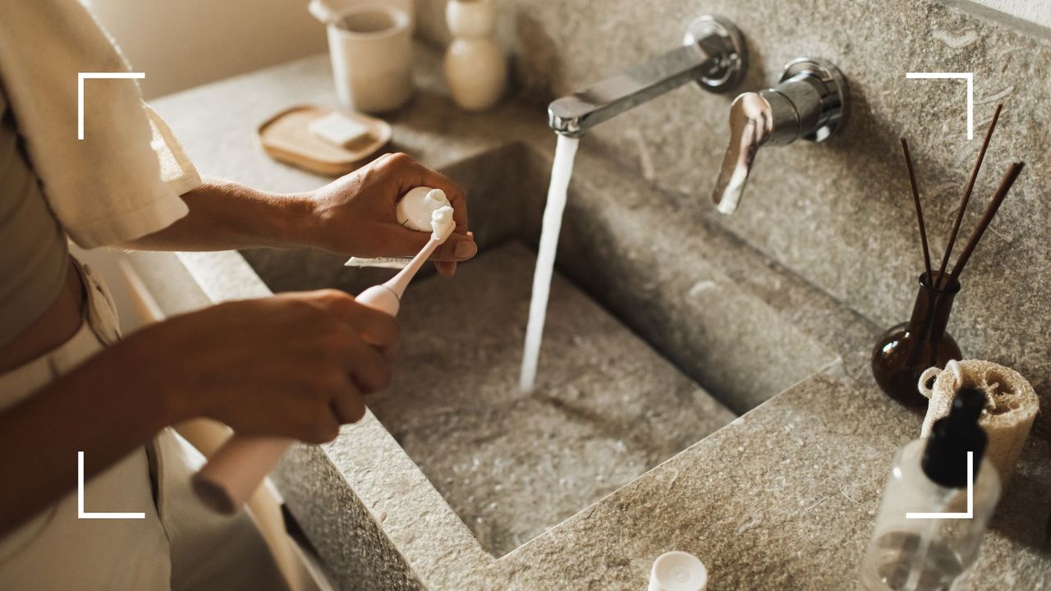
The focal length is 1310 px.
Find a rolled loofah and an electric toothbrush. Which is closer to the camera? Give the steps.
Rolled loofah: pixel (998, 410), depth ≈ 84.6 cm
Electric toothbrush: pixel (267, 451), depth ≈ 71.8 cm
Depths: 71.8 < 84.6
Answer: electric toothbrush
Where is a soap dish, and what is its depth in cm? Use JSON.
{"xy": [315, 148], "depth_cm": 121.3}
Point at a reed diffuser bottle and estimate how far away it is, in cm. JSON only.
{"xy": [933, 294], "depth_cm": 88.7}
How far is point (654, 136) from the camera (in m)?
1.18
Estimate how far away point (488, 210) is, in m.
1.30
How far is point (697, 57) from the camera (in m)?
1.05
